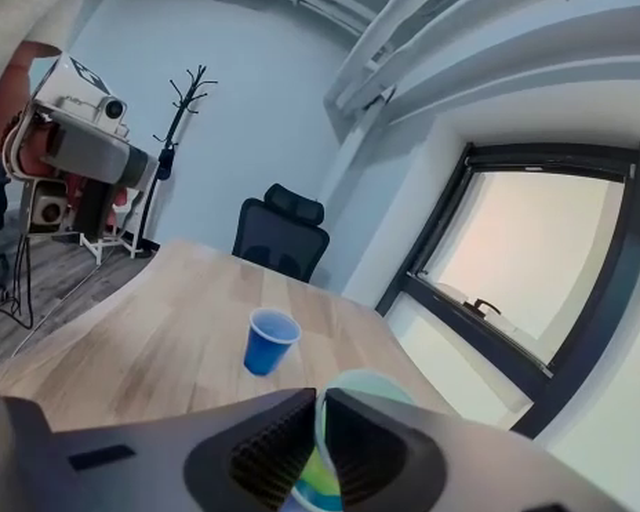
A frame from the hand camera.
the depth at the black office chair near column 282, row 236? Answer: 112.7 cm, roughly.
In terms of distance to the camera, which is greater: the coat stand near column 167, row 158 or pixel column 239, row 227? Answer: the coat stand near column 167, row 158
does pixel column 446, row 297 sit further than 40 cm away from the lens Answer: yes
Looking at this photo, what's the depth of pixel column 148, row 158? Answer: 10.3 cm, roughly.
